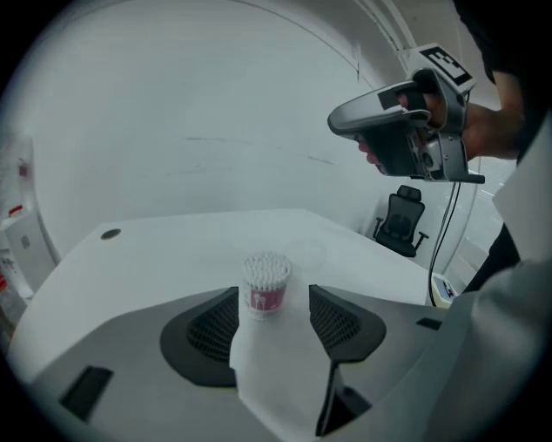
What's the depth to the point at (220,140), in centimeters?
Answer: Around 55.1 centimeters.
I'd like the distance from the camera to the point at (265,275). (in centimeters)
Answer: 12.0 centimeters, roughly.
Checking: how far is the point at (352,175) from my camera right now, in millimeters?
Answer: Maybe 1116 millimeters.
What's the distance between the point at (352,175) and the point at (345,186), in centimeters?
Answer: About 14.0 centimeters.
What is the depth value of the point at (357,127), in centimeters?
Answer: Close to 10.2 centimeters.
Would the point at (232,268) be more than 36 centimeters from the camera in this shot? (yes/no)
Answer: No
